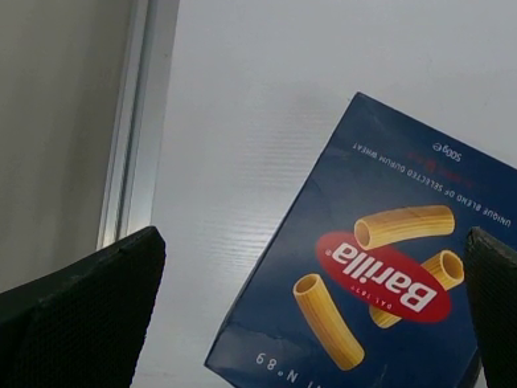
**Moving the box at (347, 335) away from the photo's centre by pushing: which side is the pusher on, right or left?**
left

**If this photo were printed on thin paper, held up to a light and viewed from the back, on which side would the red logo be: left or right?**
left

